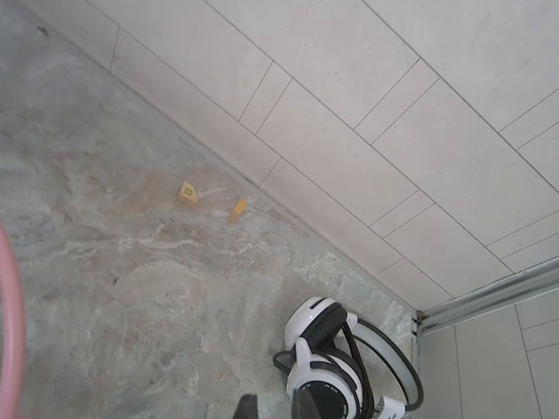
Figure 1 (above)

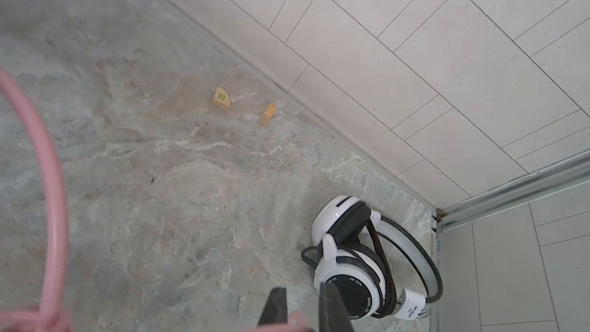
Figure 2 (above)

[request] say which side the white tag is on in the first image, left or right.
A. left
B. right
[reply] B. right
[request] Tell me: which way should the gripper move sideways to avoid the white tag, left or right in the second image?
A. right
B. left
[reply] B. left
